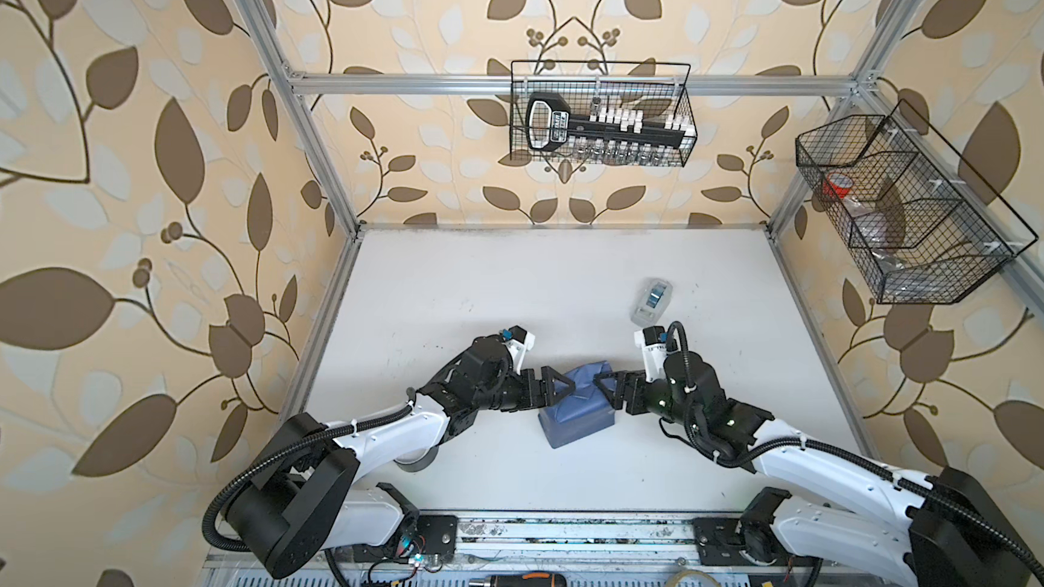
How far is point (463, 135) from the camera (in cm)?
104.0
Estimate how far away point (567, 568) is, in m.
0.731
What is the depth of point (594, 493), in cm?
79.9
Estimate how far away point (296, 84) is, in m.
0.930
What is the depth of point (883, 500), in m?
0.455
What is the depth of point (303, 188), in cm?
104.1
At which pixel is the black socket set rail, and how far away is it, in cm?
(605, 131), 85.5 cm
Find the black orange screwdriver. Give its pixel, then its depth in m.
(552, 585), 0.689 m
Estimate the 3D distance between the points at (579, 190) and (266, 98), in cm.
72.8
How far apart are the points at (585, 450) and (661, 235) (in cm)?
62.6
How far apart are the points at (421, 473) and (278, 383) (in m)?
0.381
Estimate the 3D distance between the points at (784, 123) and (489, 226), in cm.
76.2
